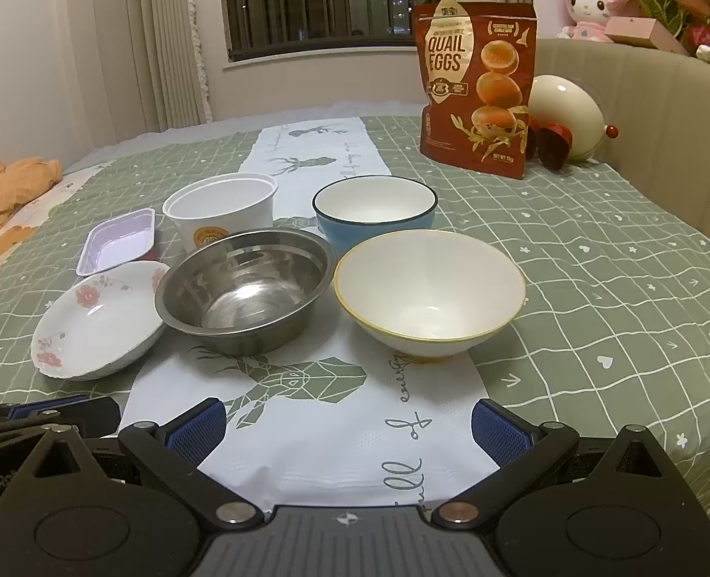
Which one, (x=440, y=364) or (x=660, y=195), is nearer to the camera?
(x=440, y=364)

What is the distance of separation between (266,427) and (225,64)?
7.874 ft

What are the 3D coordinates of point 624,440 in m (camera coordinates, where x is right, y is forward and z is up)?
(0.065, 0.068, -0.035)

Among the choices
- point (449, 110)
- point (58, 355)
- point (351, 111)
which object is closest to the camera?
point (58, 355)

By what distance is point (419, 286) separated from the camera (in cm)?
34.8

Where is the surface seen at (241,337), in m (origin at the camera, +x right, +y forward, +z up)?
(-0.088, 0.281, -0.038)

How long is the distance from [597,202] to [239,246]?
58.6 centimetres

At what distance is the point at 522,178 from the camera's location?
2.134 feet

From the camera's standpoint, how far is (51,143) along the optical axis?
1.185 metres

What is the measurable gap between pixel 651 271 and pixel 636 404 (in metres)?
0.247

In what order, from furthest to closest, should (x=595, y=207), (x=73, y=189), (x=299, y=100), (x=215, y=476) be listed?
1. (x=299, y=100)
2. (x=73, y=189)
3. (x=595, y=207)
4. (x=215, y=476)

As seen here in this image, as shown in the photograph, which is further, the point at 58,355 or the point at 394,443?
the point at 58,355

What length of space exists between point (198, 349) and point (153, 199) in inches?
19.05

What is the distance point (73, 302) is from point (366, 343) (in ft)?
1.142

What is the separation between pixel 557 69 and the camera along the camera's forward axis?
0.906 meters

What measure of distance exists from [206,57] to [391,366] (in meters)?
2.426

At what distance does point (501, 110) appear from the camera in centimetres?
61.6

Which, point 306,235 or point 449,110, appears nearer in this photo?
point 306,235

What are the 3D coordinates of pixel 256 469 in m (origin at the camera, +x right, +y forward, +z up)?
(-0.066, 0.226, -0.120)

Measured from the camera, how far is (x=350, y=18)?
75.08 inches

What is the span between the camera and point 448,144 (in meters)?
0.700

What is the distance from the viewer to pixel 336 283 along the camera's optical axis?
287mm

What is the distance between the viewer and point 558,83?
648mm
